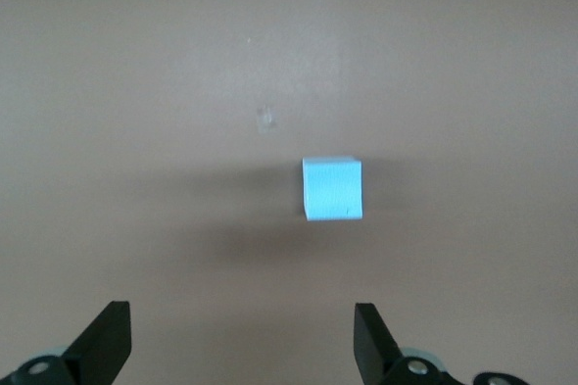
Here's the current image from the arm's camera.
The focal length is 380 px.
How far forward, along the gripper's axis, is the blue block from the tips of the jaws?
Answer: The remaining forward travel before the fingers are even with the blue block is 25.3 cm.
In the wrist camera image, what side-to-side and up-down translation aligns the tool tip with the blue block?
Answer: Relative to where the gripper currently aims, the blue block lies 8.2 cm to the right and 2.6 cm up.
